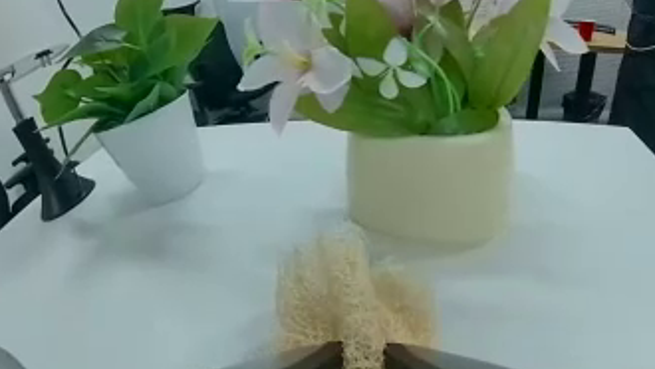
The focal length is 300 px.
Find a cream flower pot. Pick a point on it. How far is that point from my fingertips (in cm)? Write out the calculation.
Where the fingertips would meet: pixel (354, 340), depth ≈ 10.7 cm
Cream flower pot: pixel (431, 177), depth ≈ 17.3 cm
Ahead = object depth − fingertip depth = 17.3 − 10.7 = 6.6 cm
Right of the fingertips ≈ 4.2 cm
Down from the fingertips ≈ -6.6 cm
Straight-line distance = √(ahead² + right² + down²) = √(6.6² + 4.2² + (-6.6)²) = 10.2 cm
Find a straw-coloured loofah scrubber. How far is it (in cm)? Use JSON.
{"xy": [352, 294], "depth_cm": 10.7}
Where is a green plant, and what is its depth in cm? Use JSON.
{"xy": [147, 129], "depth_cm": 23.0}
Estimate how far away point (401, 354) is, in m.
0.095
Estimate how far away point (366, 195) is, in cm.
20.4
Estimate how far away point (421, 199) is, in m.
0.183
